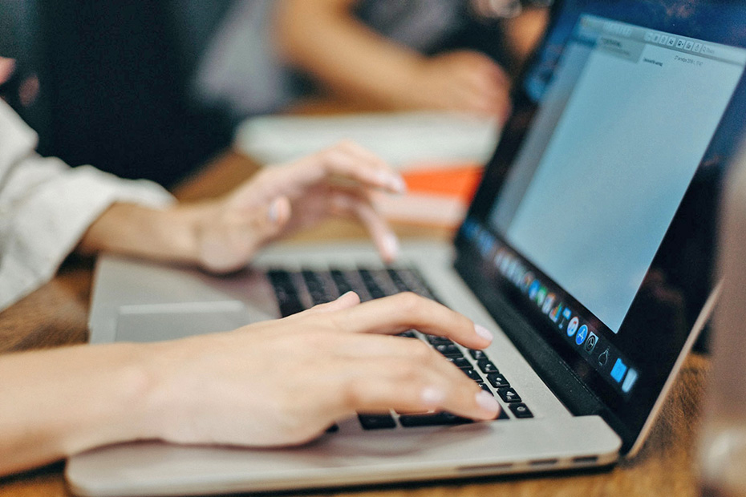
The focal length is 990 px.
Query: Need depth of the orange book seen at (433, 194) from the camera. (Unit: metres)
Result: 0.745
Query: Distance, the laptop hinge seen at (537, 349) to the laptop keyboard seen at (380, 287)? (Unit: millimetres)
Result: 115
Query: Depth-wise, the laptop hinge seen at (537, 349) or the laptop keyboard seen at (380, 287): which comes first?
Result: laptop hinge
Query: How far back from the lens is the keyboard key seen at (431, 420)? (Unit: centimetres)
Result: 39.9
